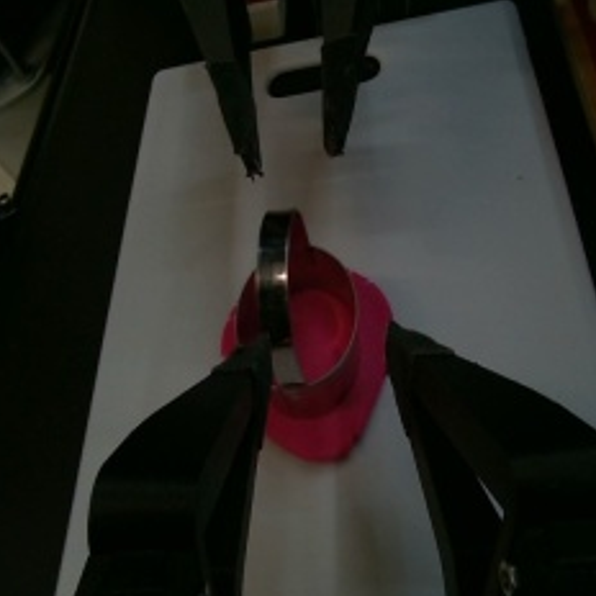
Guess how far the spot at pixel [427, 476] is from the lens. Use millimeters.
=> ~112 millimeters
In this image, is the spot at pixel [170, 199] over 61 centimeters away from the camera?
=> no
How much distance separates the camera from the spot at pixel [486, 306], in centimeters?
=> ~20.7 centimeters
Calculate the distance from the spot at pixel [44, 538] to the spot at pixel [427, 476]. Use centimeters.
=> ~20.3 centimeters
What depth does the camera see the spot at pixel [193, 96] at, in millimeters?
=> ~320 millimeters
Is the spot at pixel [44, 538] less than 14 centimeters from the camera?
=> no
